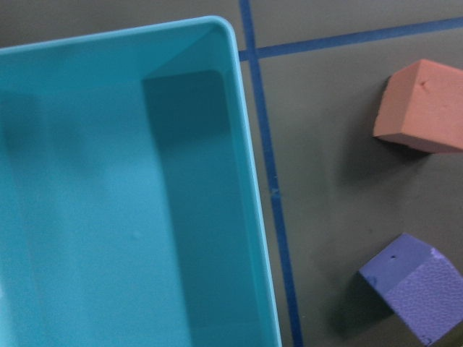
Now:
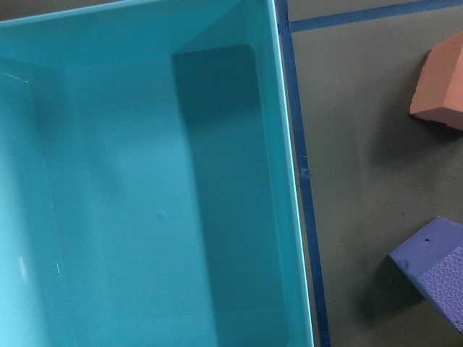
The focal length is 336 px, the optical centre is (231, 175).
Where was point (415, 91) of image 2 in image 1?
[378, 114]
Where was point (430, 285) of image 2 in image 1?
[395, 302]
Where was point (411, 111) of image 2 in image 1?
[375, 134]
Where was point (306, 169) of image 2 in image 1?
[276, 189]
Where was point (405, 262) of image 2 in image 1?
[373, 278]
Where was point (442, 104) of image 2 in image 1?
[401, 130]
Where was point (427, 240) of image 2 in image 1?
[393, 257]
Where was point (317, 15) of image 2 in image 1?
[284, 42]
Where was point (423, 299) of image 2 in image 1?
[393, 313]
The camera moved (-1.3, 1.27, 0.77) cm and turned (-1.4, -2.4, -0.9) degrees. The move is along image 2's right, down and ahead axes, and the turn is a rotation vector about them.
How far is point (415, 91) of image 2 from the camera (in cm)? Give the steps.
Same point in image 1: (378, 114)
Lens distortion: small
Without the rotation = (378, 114) rotated by (1.4, 2.4, 0.9) degrees = (397, 107)
Parallax in x = 397 − 415 = -18 px
Pixels from centre = 397 − 231 = 166 px
Depth = (focal length × move right − pixels from centre × move ahead) ÷ parallax = (336 × (-1.3) − 166 × 0.77) ÷ (-18) = (-436.8 − 127.82) ÷ (-18) = -564.62 ÷ (-18) = 31.4 cm
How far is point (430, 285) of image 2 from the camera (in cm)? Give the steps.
Same point in image 1: (395, 302)
Lens distortion: small
Without the rotation = (395, 302) rotated by (1.4, 2.4, 0.9) degrees = (409, 298)
Parallax in x = 409 − 430 = -21 px
Pixels from centre = 409 − 231 = 178 px
Depth = (focal length × move right − pixels from centre × move ahead) ÷ parallax = (336 × (-1.3) − 178 × 0.77) ÷ (-21) = (-436.8 − 137.06) ÷ (-21) = -573.86 ÷ (-21) = 27.3 cm
